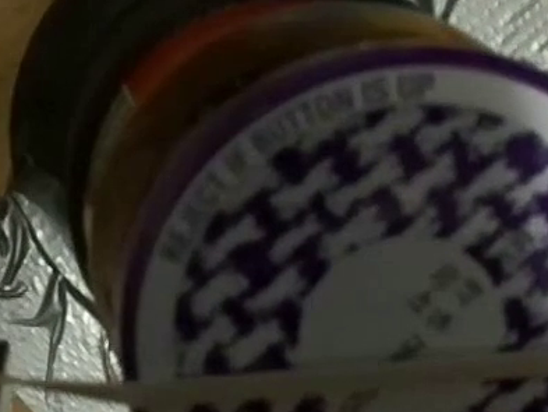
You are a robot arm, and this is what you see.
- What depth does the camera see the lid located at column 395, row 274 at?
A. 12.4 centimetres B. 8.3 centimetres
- A
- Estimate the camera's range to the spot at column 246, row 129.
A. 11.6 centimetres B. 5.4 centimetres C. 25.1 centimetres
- A
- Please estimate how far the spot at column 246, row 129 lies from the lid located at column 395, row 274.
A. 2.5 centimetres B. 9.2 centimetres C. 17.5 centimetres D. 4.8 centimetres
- A
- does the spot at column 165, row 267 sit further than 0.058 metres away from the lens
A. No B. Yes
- B
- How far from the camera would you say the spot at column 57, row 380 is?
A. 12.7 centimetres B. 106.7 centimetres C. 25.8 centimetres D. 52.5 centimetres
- C
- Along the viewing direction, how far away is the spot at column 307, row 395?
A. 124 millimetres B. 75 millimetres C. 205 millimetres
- A
